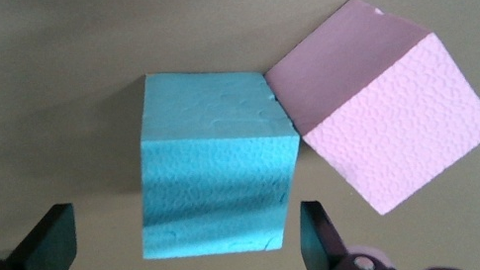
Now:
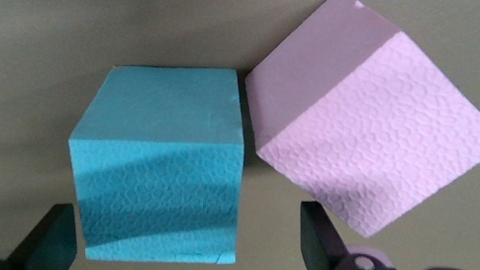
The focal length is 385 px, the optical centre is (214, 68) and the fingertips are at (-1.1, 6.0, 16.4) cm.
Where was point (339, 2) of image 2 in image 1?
[356, 10]
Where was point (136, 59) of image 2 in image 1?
[168, 66]
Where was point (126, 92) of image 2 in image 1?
[171, 97]
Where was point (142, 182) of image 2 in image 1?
[206, 178]
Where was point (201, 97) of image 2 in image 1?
[242, 97]
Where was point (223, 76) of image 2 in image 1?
[252, 78]
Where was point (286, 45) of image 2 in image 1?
[304, 46]
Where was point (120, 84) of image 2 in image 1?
[162, 90]
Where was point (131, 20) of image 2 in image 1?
[161, 28]
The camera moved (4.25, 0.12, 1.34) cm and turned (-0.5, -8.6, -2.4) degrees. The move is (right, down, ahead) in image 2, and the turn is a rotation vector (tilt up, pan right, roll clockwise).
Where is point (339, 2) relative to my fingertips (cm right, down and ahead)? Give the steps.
Match in image 1: (356, 10)
Lens distortion: small
Without the rotation = (356, 10) rotated by (0.5, 8.6, 2.4) degrees = (429, 10)
Disparity in x = 429 - 339 = 90 px
Pixels from centre = 429 - 214 = 215 px
Depth = (focal length * move right - pixels from centre * move ahead) / disparity = (385 * 4.25 - 215 * 1.34) / 90 = (1636.25 - 288.1) / 90 = 1348.15 / 90 = 15.0 cm
Right of the camera = (x - centre x) * depth / focal length = (339 - 214) * 15.0 / 385 = 4.9 cm
Down from the camera = (y - centre y) * depth / focal length = (2 - 68) * 15.0 / 385 = -2.6 cm
From the fingertips = (right, down, depth) - fingertips = (4.9, -2.6, 15.0) - (-1.1, 6.0, 16.4) = (6.0, -8.6, -1.4) cm
Between the fingers? no
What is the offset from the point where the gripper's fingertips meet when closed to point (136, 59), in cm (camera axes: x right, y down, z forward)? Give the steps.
Match in image 1: (168, 66)
Lens distortion: small
Without the rotation = (168, 66) rotated by (0.5, 8.6, 2.4) degrees = (226, 62)
Disparity in x = 226 - 136 = 90 px
Pixels from centre = 226 - 214 = 12 px
Depth = (focal length * move right - pixels from centre * move ahead) / disparity = (385 * 4.25 - 12 * 1.34) / 90 = (1636.25 - 16.08) / 90 = 1620.17 / 90 = 18.0 cm
Right of the camera = (x - centre x) * depth / focal length = (136 - 214) * 18.0 / 385 = -3.6 cm
Down from the camera = (y - centre y) * depth / focal length = (59 - 68) * 18.0 / 385 = -0.4 cm
From the fingertips = (right, down, depth) - fingertips = (-3.6, -0.4, 18.0) - (-1.1, 6.0, 16.4) = (-2.5, -6.4, 1.6) cm
Between the fingers? no
